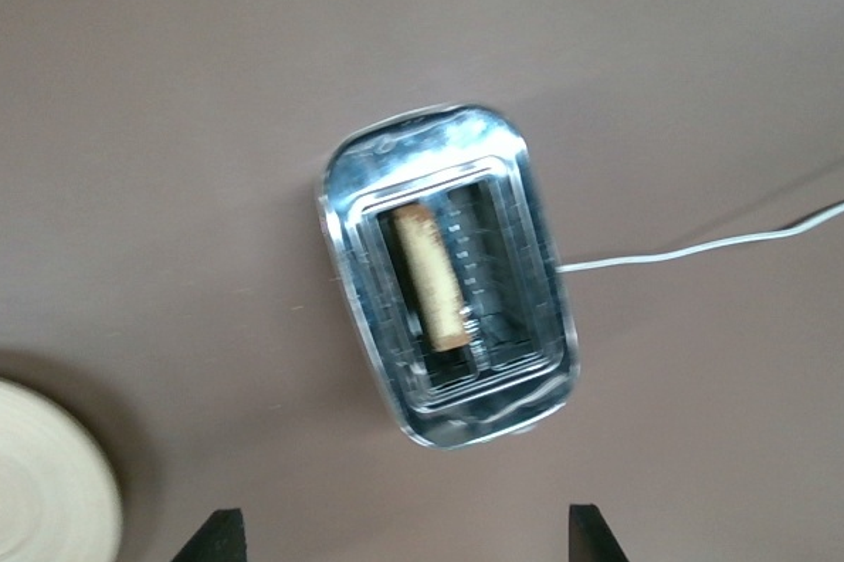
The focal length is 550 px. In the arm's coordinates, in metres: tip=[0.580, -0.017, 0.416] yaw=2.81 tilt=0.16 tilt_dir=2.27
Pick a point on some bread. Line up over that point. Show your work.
Bread: at (429, 277)
Where the gripper would land: (379, 332)
Offset right in the picture ~ 0.036 m
Offset up in the picture ~ 0.041 m
Picture right, in the arm's axes = (cos(yaw), sin(yaw)) = (cos(2.81), sin(2.81)) = (-0.946, 0.326)
Picture up, in the arm's axes = (-sin(yaw), cos(yaw)) = (-0.326, -0.946)
Move = offset right * picture right + offset up * picture up = 0.036 * (-0.946, 0.326) + 0.041 * (-0.326, -0.946) = (-0.047, -0.027) m
Target = tip + move = (0.580, -0.017) + (-0.047, -0.027) = (0.533, -0.044) m
Distance to move = sqrt((-0.047)**2 + (-0.027)**2) = 0.054 m
Lined up already (within 0.02 m)? 0.054 >= 0.02, so no
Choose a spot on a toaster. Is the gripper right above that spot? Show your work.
Toaster: at (447, 406)
Where the gripper would land: (379, 332)
Offset right in the picture ~ 0.049 m
Offset up in the picture ~ -0.060 m
Picture right, in the arm's axes = (cos(yaw), sin(yaw)) = (cos(2.81), sin(2.81)) = (-0.946, 0.326)
Picture up, in the arm's axes = (-sin(yaw), cos(yaw)) = (-0.326, -0.946)
Move = offset right * picture right + offset up * picture up = 0.049 * (-0.946, 0.326) + (-0.060) * (-0.326, -0.946) = (-0.027, 0.073) m
Target = tip + move = (0.580, -0.017) + (-0.027, 0.073) = (0.553, 0.056) m
Distance to move = sqrt((-0.027)**2 + 0.073**2) = 0.078 m
Lined up (within 0.02 m)? 0.078 >= 0.02, so no
